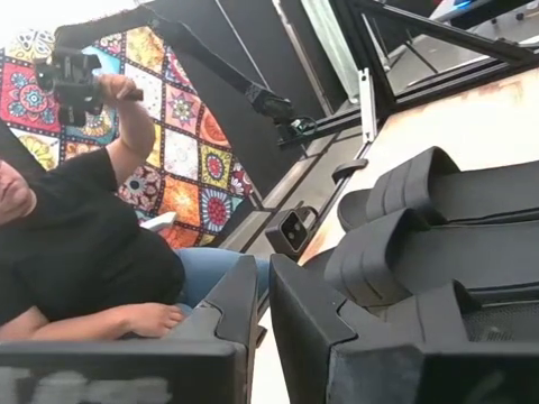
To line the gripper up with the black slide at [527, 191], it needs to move 24.6 cm right.
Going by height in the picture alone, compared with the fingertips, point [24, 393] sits lower.
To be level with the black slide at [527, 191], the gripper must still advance 20.0 cm.
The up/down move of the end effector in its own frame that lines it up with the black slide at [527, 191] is 4.3 cm down.
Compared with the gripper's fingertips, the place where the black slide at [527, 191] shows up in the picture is higher.
